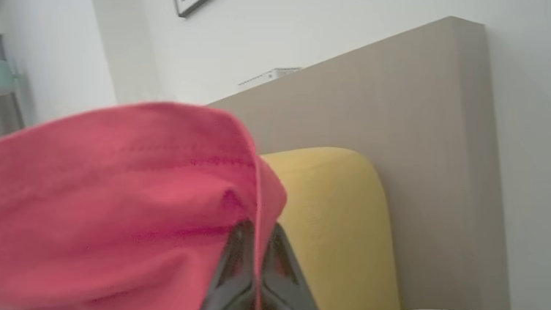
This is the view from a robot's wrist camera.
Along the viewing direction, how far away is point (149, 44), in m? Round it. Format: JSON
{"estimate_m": 2.0}
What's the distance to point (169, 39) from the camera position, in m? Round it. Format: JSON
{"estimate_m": 1.9}
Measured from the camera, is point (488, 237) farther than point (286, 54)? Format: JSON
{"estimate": false}
